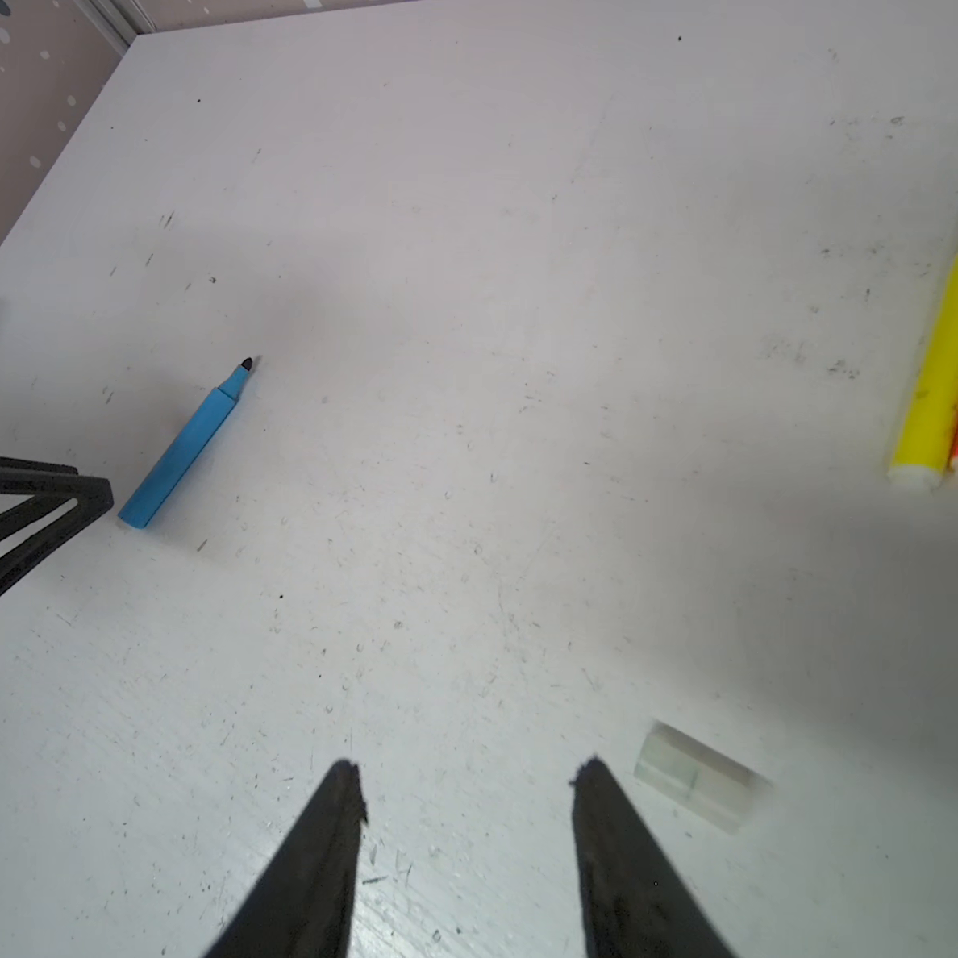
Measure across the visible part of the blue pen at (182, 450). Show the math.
True span: about 11.8 cm
Edges: (129, 523), (251, 358)
Span in pixels = sqrt((251 - 129)^2 + (523 - 358)^2) = 205 px
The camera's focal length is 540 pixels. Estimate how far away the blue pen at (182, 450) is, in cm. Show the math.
Depth = focal length * true span / span in pixels = 540 * 11.8 / 205 = 31.1 cm
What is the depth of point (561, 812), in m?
0.208
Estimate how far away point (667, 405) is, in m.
0.247
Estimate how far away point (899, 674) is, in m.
0.187
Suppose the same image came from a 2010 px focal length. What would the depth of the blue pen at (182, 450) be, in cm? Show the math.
Depth = focal length * true span / span in pixels = 2010 * 11.8 / 205 = 115.7 cm
